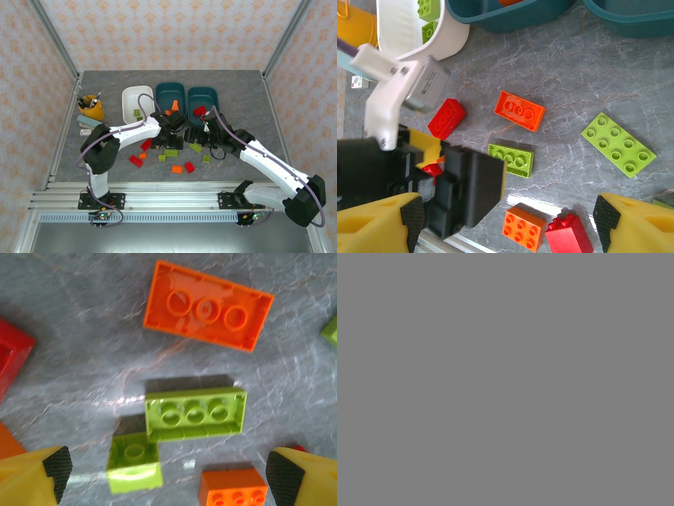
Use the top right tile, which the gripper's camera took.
The off-center distance of the lime eight-stud plate located at (618, 143) from the gripper centerline is 0.11 metres right.
The range from the camera to the lime eight-stud plate located at (618, 143) is 0.20 metres.
